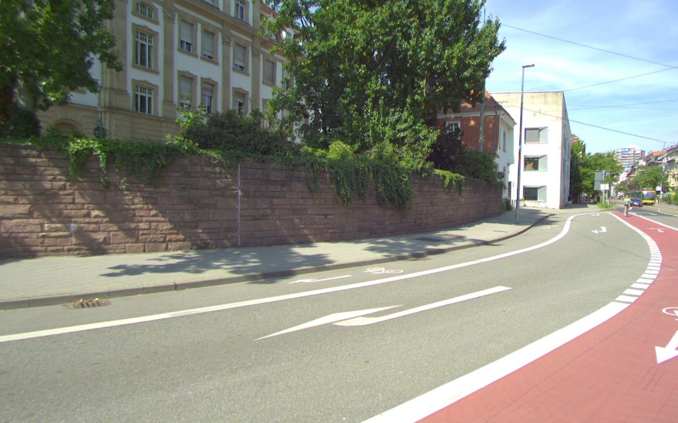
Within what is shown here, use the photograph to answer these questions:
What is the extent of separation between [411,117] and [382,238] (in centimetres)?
780

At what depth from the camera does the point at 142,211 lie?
10.7m

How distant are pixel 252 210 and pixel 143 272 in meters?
4.05

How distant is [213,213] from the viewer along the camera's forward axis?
37.8ft

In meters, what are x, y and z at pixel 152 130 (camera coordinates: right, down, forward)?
(-13.10, -5.50, 31.58)

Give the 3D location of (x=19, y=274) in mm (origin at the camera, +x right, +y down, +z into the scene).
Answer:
(-5658, 1067, 8078)

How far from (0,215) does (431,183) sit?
554 inches

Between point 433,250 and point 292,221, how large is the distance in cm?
416

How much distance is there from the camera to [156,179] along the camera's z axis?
35.2 ft

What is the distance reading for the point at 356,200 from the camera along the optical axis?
14.6 metres

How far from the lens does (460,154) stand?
25299mm

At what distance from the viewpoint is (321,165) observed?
13387 millimetres

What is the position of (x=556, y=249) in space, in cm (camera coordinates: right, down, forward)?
(684, 113, 1375)

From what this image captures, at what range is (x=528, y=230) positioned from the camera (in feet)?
69.1

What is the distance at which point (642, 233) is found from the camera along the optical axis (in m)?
19.0

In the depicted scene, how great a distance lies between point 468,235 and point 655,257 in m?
6.43

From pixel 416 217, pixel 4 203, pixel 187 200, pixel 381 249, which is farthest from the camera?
pixel 416 217

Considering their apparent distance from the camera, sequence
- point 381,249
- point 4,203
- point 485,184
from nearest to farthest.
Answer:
point 4,203
point 381,249
point 485,184

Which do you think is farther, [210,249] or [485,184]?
[485,184]

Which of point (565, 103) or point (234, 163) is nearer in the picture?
point (234, 163)

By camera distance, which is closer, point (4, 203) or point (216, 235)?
point (4, 203)

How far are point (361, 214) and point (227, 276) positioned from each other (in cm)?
708

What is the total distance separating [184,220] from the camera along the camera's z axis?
11141mm
